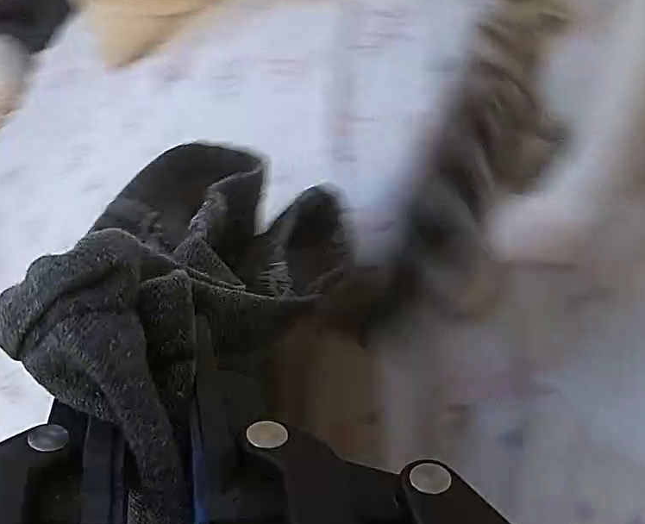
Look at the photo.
### Of the pants at pixel 108,316 and the point at 3,115, which sits deeper in the scene?
the point at 3,115

### Tell me the distance from the camera to the point at 393,194.
roughly 304mm

### i need the depth for the point at 272,433
roughly 84mm

### distance from camera to the point at 115,332?
roughly 92mm

